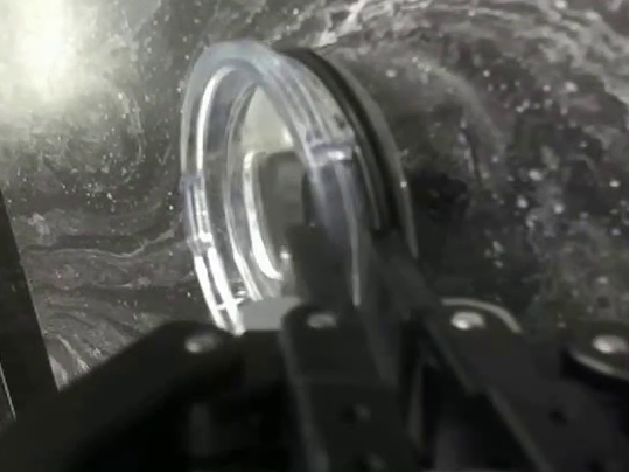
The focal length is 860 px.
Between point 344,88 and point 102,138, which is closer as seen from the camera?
point 344,88

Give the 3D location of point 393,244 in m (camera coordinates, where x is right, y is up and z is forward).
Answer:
(0.014, -0.001, 0.162)

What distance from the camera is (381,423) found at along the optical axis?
100 millimetres

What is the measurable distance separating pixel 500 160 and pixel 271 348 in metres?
0.082

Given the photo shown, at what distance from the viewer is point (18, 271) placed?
21.12 inches

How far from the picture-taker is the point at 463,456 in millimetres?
117

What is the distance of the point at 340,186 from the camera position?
175mm

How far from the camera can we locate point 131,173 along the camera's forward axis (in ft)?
1.047

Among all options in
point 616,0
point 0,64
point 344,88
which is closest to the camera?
point 616,0

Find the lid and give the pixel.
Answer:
(252, 144)

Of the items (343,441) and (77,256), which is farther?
(77,256)

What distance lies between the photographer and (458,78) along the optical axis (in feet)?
0.622

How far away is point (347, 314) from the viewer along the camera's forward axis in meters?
0.133

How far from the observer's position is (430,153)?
203mm

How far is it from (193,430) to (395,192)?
8.0cm

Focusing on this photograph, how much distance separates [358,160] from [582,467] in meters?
0.093

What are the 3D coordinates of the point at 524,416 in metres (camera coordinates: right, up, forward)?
(0.023, -0.020, 0.103)
